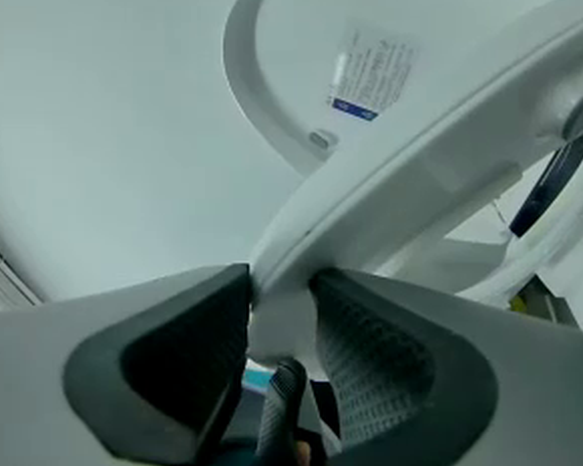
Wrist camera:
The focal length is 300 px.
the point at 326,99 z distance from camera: 16.1 in.
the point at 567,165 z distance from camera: 12.0 in.
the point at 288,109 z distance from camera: 17.3 in.
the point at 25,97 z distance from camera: 21.0 in.
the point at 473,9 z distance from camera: 10.3 in.
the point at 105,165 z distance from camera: 24.6 in.
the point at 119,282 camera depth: 39.3 in.
